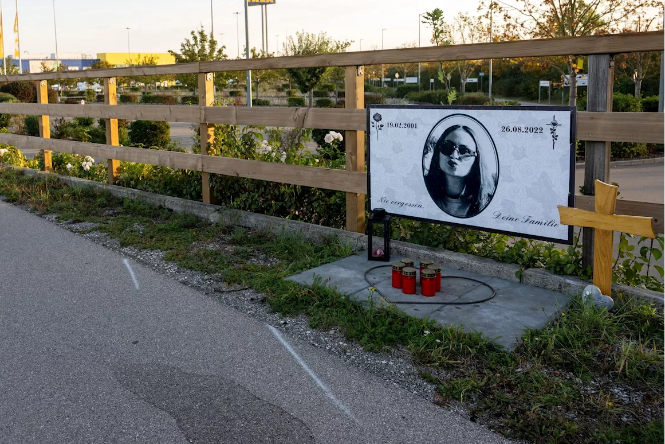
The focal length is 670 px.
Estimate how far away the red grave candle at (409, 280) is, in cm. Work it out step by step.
Edge pixels: (409, 266), (409, 294)
True size ~ 20.2 cm
Size in pixels = 294 - 266 = 28 px
Distance = focal length * true size / size in pixels = 670 * 20.2 / 28 = 483.4 cm
